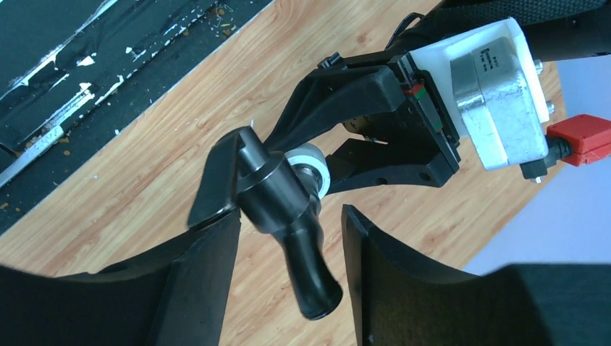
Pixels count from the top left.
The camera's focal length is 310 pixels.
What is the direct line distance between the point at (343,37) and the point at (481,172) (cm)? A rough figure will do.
Just about 43 cm.

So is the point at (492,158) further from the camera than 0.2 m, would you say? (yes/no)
No

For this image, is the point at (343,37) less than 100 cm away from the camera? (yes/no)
Yes

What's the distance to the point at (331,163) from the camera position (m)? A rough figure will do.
I'd estimate 0.25 m.

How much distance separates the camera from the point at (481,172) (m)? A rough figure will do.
Somewhere near 0.65 m.

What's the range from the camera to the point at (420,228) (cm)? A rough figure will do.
64 cm from the camera.

